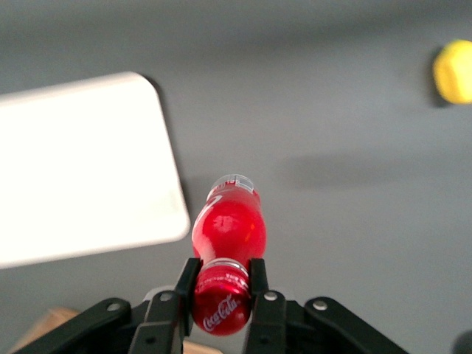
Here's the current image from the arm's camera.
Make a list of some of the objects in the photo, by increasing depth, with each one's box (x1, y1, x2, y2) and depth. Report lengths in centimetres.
- yellow object: [433, 40, 472, 104]; 38.4 cm
- white rectangular board: [0, 72, 190, 268]; 44.5 cm
- light wooden object: [9, 308, 223, 354]; 51.6 cm

